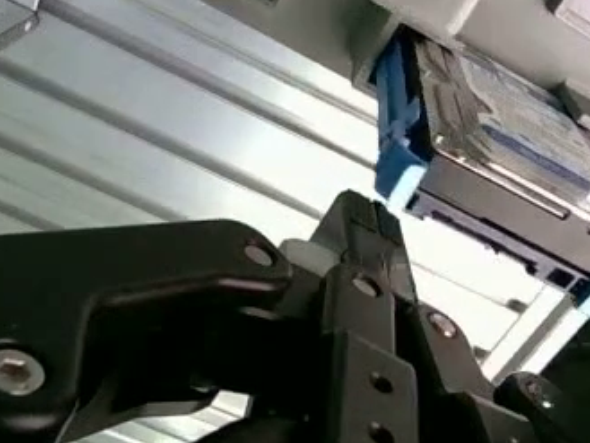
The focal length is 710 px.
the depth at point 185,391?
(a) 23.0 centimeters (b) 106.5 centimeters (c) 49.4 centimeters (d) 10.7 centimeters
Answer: (d) 10.7 centimeters
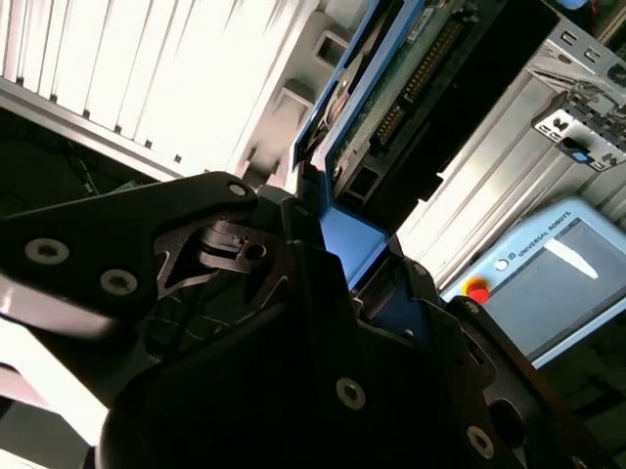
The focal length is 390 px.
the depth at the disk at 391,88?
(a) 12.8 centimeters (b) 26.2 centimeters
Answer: (a) 12.8 centimeters
